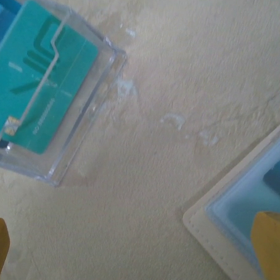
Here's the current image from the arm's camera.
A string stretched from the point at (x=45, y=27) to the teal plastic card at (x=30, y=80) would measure 3.6 cm.
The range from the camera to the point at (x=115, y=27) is 18.5 cm.
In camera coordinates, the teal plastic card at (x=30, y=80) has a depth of 15.4 cm.
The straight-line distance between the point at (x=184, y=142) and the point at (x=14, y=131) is 10.9 cm.
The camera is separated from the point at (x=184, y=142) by 14.1 cm.
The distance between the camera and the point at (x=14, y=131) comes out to 15.6 cm.
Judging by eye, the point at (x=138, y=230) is 13.8 cm from the camera.
